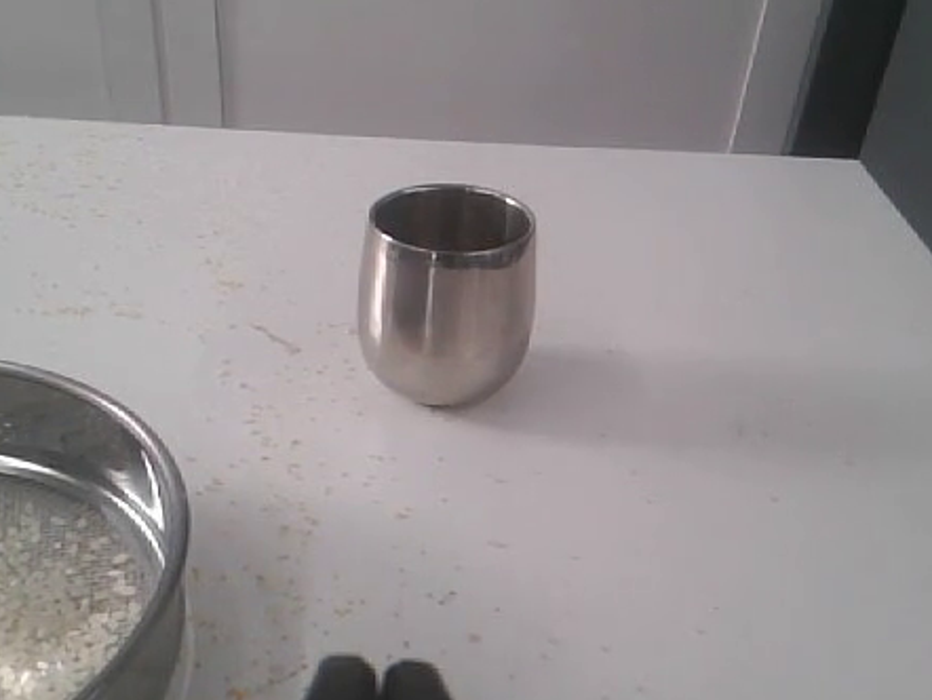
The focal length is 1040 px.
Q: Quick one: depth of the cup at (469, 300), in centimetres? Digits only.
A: 40.7
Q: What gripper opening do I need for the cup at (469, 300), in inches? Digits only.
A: 2.8
